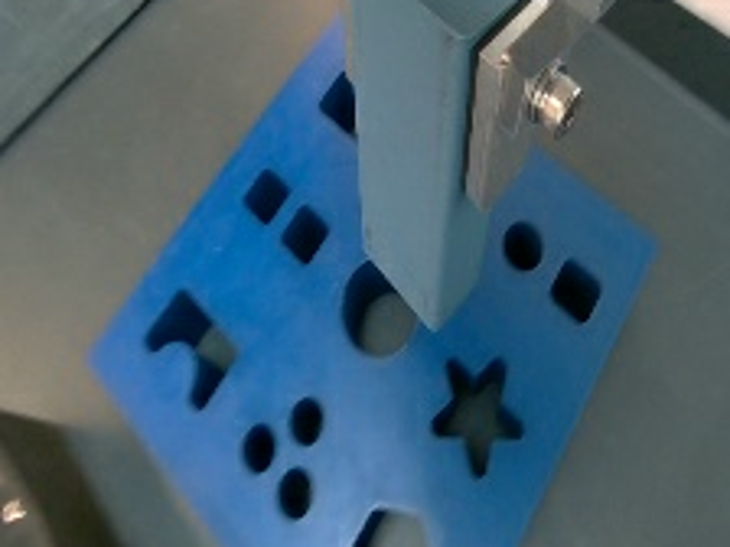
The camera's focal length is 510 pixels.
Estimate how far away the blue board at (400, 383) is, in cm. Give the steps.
True size ≈ 23.0 cm
Edges: (174, 242), (550, 477)
Size in pixels = √((550 − 174)² + (477 − 242)²) = 443 px
Distance = focal length × true size ÷ size in pixels = 510 × 23.0 ÷ 443 = 26.5 cm
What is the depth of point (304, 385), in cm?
26.8
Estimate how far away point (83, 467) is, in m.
0.315
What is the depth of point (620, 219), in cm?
28.0
